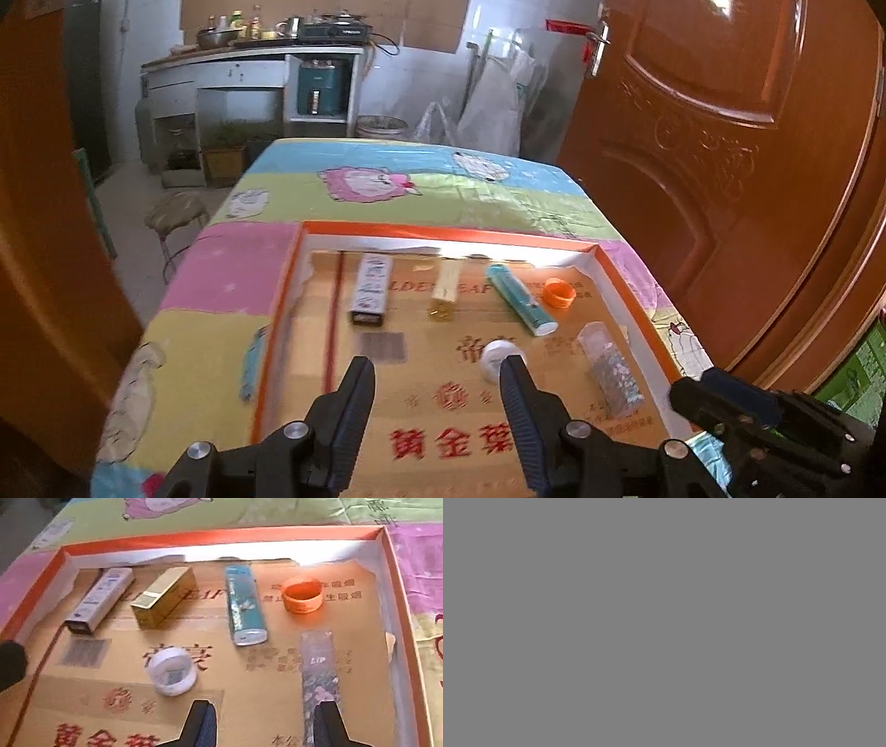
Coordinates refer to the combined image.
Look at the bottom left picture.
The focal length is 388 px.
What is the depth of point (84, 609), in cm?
28.5
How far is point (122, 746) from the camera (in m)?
0.21
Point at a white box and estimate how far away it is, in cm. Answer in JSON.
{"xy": [99, 599], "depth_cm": 29.3}
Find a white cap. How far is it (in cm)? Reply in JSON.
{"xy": [171, 671], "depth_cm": 23.2}
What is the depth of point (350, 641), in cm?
25.0
